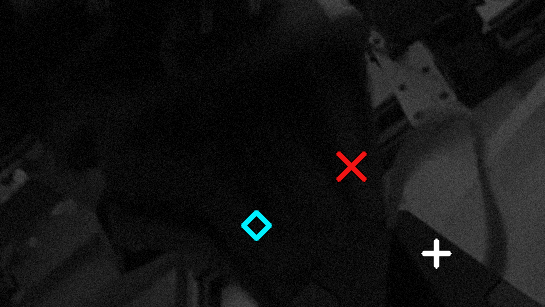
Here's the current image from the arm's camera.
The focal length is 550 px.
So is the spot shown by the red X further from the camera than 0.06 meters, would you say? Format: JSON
{"estimate": true}

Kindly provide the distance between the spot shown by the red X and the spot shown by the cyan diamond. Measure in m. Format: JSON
{"estimate_m": 0.024}

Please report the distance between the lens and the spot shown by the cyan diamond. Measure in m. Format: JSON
{"estimate_m": 0.108}

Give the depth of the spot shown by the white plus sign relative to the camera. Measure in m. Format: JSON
{"estimate_m": 0.082}

